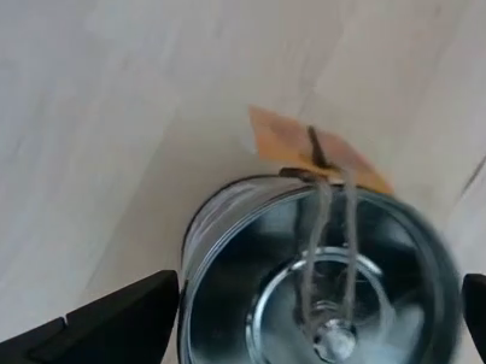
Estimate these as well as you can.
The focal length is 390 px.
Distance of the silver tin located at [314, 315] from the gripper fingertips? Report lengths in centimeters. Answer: roughly 0.8 cm
